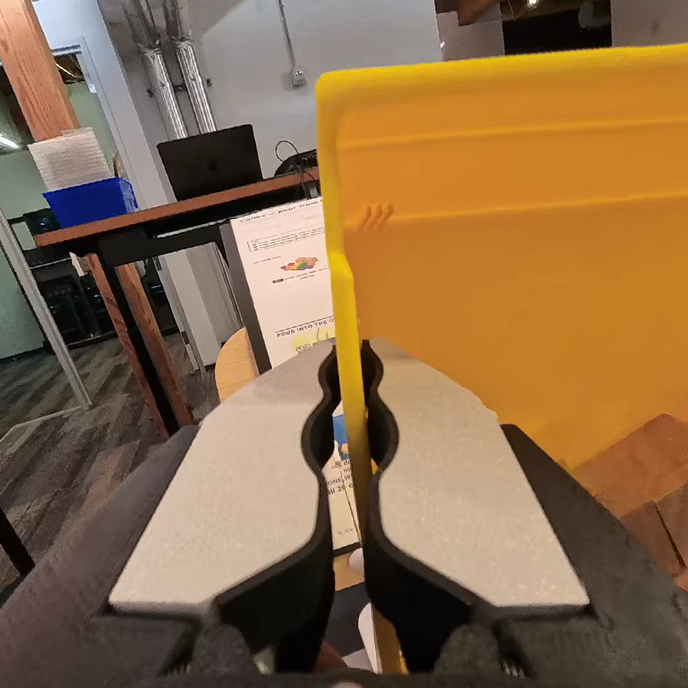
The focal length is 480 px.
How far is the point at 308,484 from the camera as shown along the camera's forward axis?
0.079 m

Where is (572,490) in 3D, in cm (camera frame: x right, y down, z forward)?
(3.8, 2.5, 7.7)

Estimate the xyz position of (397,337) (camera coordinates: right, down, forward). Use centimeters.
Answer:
(2.1, -0.1, 19.4)

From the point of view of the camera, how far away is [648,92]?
0.128 meters

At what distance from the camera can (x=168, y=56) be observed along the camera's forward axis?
403.9 cm

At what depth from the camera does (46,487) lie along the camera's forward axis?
2610 mm

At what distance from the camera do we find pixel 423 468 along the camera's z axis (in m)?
0.082

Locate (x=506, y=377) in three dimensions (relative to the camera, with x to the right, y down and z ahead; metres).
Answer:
(0.069, 0.016, 0.202)

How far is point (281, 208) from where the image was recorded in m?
0.616

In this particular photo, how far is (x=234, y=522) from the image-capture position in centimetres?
7.2

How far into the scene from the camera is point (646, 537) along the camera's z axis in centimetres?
18.1

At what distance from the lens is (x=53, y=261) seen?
416.0cm
